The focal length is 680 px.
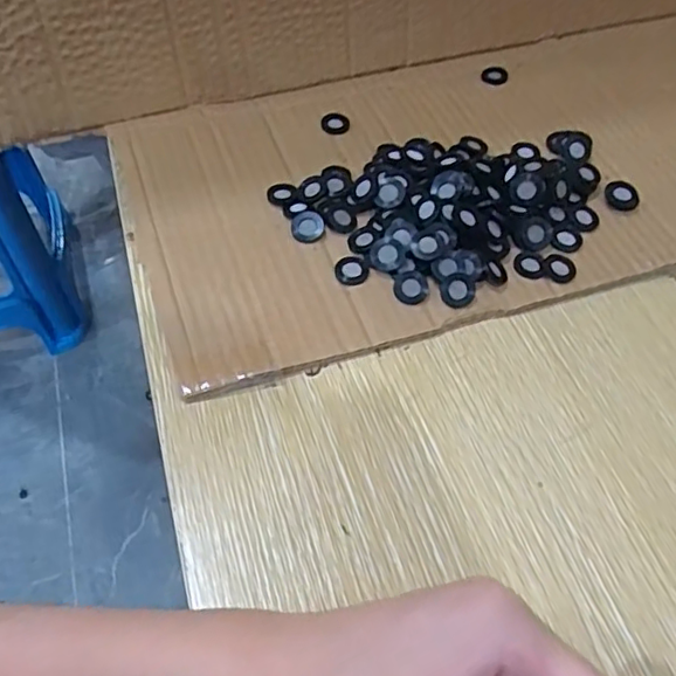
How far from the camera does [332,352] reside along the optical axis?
1.136ft

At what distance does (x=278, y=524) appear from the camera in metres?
0.292

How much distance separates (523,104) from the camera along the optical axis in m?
0.476

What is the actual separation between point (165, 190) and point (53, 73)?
4.09 inches

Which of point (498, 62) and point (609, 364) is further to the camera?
point (498, 62)

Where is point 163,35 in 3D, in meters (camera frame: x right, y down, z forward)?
(-0.112, -0.194, 0.434)

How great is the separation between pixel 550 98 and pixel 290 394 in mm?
304

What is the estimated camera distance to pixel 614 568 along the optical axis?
0.954ft

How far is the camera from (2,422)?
3.751 ft

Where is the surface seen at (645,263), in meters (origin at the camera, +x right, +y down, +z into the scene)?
(0.177, -0.043, 0.392)

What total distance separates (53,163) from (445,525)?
1250 millimetres

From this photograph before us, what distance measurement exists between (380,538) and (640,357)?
0.577ft

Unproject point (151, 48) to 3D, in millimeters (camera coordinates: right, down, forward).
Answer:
(-120, -187, 437)

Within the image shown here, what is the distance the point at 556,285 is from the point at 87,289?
1.152 metres

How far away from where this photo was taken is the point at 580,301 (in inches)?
15.05

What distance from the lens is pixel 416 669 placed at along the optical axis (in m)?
0.198

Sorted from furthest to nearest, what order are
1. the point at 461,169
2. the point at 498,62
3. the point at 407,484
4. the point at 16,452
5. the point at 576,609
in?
the point at 16,452, the point at 498,62, the point at 461,169, the point at 407,484, the point at 576,609

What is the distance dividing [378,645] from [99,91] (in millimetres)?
383

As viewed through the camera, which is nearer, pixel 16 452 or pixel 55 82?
pixel 55 82

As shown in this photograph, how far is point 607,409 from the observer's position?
1.115ft

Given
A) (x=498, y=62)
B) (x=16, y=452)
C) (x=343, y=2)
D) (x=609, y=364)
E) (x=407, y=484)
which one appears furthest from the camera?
(x=16, y=452)

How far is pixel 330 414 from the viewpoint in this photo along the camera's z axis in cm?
32.9

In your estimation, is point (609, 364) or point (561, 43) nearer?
point (609, 364)
